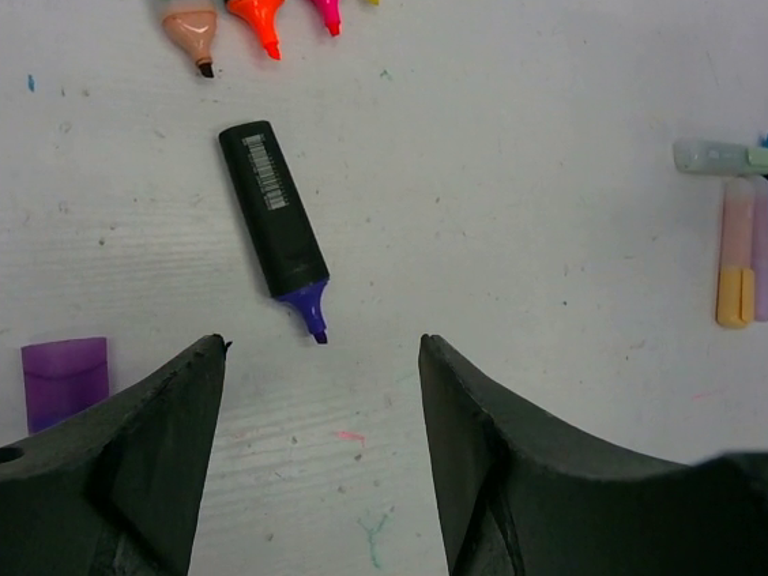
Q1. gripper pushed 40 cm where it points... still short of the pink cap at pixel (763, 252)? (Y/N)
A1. N

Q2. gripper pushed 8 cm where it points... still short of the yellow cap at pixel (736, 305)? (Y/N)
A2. Y

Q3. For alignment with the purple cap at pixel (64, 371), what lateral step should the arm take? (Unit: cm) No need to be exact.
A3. Left 9 cm

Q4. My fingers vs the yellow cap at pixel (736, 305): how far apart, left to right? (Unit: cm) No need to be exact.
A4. Right 29 cm

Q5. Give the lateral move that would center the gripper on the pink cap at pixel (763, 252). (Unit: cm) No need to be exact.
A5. Right 32 cm

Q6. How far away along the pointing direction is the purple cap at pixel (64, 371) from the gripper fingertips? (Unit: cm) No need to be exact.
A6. ~1 cm

